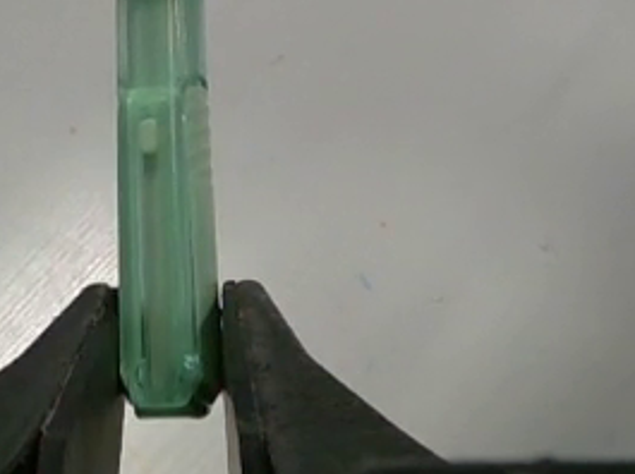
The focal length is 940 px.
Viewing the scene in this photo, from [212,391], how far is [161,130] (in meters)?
0.052

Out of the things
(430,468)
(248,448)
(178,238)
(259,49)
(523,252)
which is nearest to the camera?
(430,468)

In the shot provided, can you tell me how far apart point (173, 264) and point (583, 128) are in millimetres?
378

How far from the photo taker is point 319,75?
0.456 metres

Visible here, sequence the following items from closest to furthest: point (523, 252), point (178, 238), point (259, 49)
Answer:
point (178, 238) → point (523, 252) → point (259, 49)

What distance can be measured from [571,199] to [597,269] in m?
0.036

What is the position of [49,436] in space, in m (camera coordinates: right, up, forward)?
(-0.024, -0.018, 0.083)

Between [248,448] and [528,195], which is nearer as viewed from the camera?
[248,448]

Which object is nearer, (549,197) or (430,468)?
(430,468)

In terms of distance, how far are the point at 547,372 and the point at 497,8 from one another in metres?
0.205

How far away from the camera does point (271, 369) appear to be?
0.103 metres

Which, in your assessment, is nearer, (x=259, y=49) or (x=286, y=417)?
(x=286, y=417)

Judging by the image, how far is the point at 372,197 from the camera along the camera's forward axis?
1.399 ft

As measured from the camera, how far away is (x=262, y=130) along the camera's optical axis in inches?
17.04

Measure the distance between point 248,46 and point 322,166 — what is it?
0.076m

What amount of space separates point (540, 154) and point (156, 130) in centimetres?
34.8

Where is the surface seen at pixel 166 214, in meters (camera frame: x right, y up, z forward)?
(-0.022, 0.003, 0.132)

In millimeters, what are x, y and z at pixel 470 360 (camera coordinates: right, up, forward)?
(62, -50, 396)

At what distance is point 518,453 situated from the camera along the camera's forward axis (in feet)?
1.244

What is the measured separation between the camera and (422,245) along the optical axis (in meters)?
0.419

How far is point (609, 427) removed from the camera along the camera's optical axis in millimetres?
394

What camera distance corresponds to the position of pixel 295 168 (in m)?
0.426

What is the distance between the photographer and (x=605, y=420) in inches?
15.54
